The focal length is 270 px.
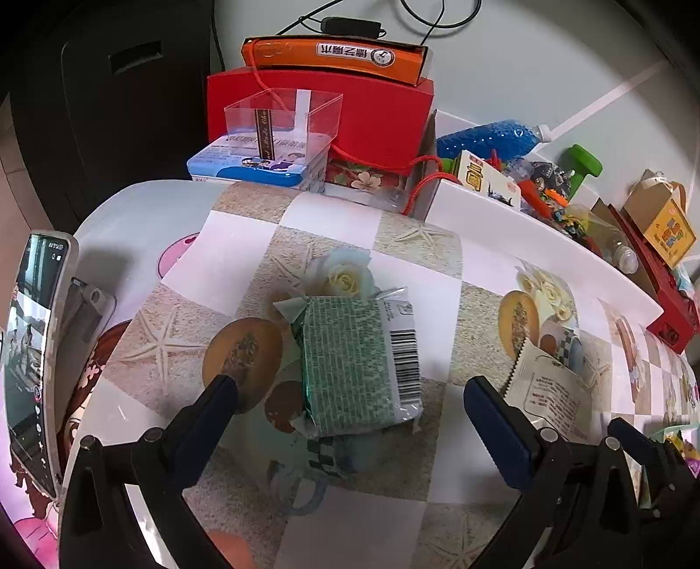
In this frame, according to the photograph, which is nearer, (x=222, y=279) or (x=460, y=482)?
(x=460, y=482)

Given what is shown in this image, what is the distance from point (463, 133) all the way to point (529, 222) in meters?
0.27

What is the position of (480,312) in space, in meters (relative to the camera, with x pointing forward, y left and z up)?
(0.156, -0.084, -0.007)

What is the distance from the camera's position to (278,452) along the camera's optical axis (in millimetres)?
107

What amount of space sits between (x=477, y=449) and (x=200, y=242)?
21.2 centimetres

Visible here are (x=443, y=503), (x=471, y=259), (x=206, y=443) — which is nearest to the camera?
(x=206, y=443)

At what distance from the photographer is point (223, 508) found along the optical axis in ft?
0.28

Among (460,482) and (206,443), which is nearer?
(206,443)

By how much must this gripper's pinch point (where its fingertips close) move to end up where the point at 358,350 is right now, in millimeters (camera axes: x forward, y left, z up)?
(-20, -5, 14)

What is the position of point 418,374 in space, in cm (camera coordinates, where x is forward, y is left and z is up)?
(11.1, -3.0, -3.2)

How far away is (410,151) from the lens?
0.28 metres

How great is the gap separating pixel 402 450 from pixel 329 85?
348 millimetres

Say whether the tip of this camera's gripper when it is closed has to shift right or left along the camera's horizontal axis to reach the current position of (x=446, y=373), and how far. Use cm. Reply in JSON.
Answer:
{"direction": "right", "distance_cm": 5.4}

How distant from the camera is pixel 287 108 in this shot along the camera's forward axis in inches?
10.29

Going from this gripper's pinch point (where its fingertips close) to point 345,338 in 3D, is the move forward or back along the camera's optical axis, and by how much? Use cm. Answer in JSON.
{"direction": "back", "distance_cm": 1.9}

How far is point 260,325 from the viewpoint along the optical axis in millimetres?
140

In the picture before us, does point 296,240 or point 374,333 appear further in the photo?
point 296,240

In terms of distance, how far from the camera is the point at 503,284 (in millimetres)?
168

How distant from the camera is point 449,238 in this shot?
0.595 feet

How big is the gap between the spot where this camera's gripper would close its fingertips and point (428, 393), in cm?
4.5

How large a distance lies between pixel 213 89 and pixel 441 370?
1.380 ft

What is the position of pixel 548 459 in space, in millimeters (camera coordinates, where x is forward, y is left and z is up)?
(50, -57, -45)

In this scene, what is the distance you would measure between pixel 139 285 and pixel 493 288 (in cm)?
24.4

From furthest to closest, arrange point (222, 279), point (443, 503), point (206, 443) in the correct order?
point (222, 279) > point (443, 503) > point (206, 443)

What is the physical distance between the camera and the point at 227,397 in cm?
9.7

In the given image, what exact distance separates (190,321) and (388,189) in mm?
298

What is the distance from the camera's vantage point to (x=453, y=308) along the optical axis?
155 millimetres
